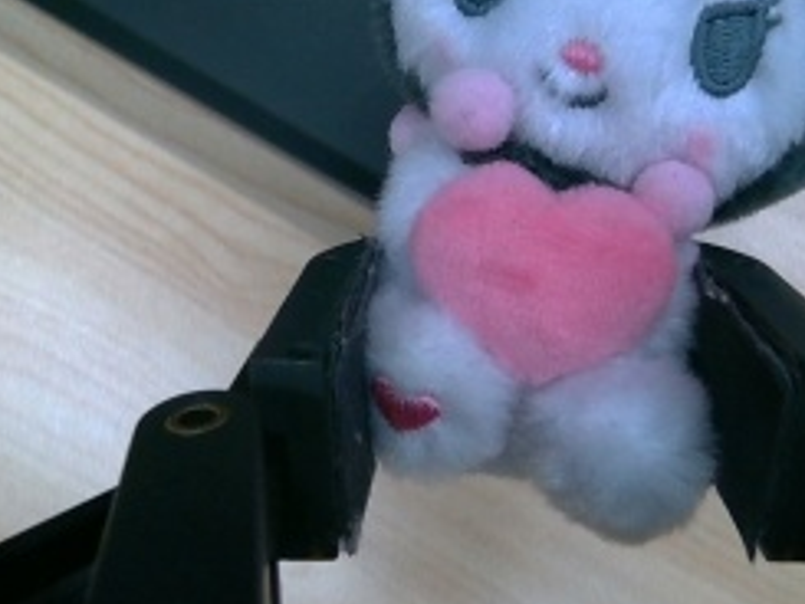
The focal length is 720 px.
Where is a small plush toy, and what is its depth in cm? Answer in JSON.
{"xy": [645, 24], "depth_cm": 7.2}
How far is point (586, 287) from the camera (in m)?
0.071
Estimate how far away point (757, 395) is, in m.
0.077
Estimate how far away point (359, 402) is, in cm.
8.2
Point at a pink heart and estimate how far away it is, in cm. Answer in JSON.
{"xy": [543, 264], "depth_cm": 7.1}
